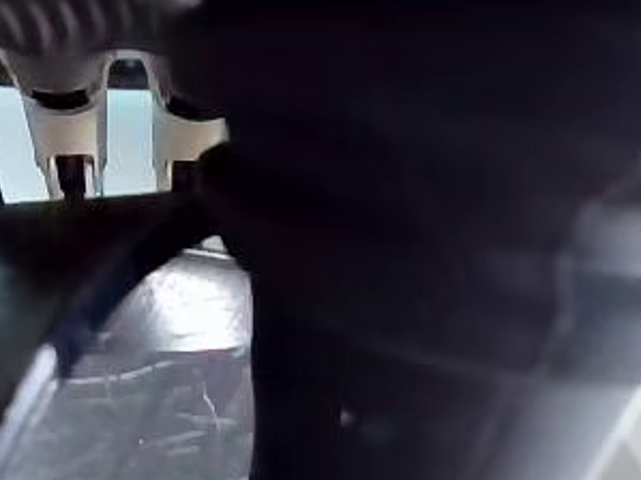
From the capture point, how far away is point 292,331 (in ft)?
0.21

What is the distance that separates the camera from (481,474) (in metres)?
0.06

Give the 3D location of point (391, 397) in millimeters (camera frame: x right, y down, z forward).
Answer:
(7, 15, 61)

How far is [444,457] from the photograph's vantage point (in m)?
0.06

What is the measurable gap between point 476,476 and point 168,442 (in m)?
0.11

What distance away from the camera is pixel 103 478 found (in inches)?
5.73

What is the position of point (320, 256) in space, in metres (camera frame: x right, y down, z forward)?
(0.000, 0.002, 0.061)

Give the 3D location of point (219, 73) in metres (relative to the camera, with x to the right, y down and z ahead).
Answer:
(-0.010, -0.016, 0.066)

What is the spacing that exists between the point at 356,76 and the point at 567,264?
23mm

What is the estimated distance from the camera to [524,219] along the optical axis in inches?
2.24

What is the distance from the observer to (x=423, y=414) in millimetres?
61

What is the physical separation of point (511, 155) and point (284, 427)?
35 millimetres

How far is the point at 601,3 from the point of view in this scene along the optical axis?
5.3cm

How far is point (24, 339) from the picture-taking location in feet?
0.23

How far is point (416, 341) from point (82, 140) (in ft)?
0.36

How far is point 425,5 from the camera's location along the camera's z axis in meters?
0.06

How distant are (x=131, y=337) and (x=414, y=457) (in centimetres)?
9.1
